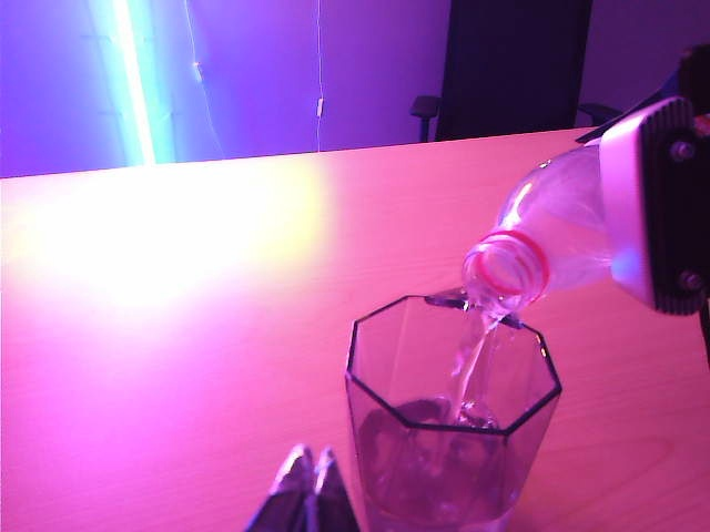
(1) Need the closer of the spot at (135, 248) and the mug seen at (449, 444) to the camera.
Solution: mug seen at (449, 444)
(2) what depth is the spot at (53, 448) at
Use centimeters.
Solution: 27.8
(3) In terms of depth, which comes first from the camera: the spot at (43, 340) or the spot at (56, 51)?
Solution: spot at (43, 340)
(4) Is the spot at (199, 323) at less than 18 cm from the camera? (Y/N)
Solution: N
